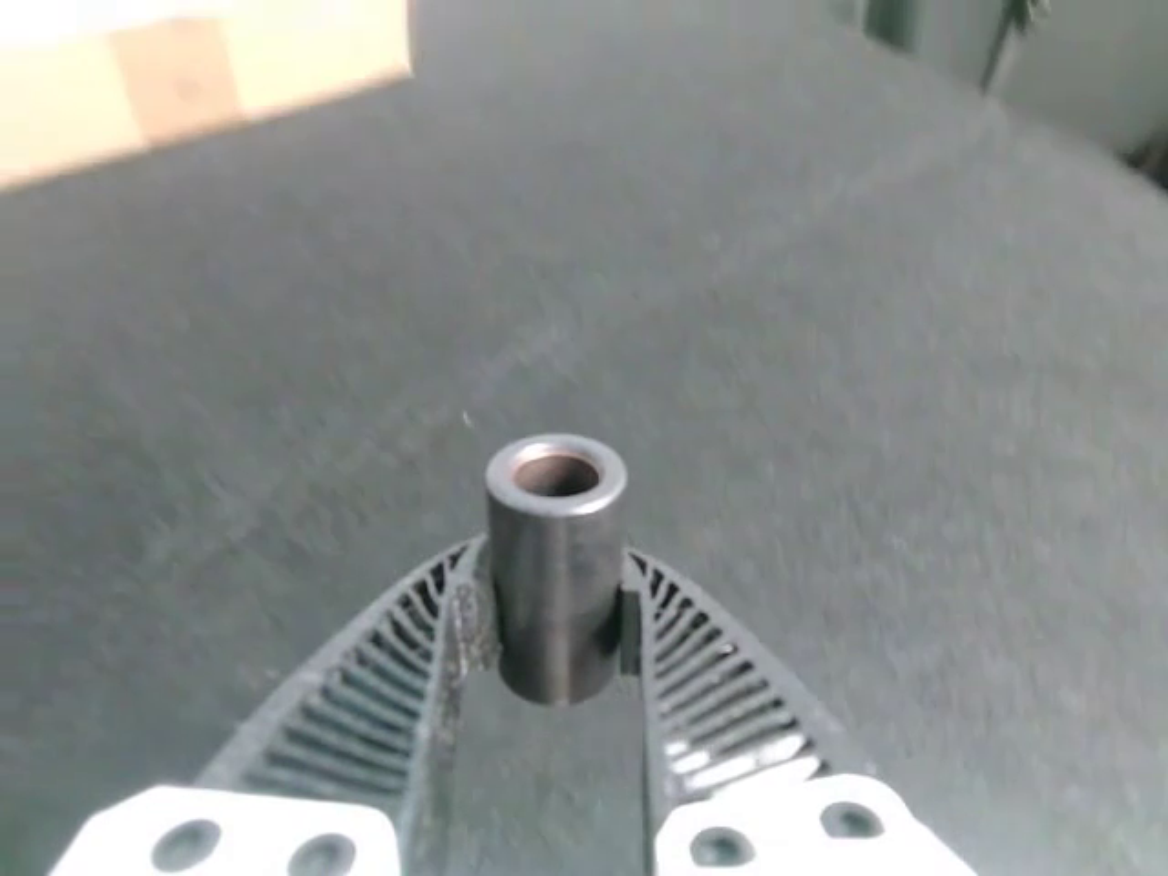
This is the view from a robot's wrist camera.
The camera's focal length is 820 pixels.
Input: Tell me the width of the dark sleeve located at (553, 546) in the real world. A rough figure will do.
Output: 0.02 m
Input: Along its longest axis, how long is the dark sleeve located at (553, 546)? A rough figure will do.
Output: 0.04 m
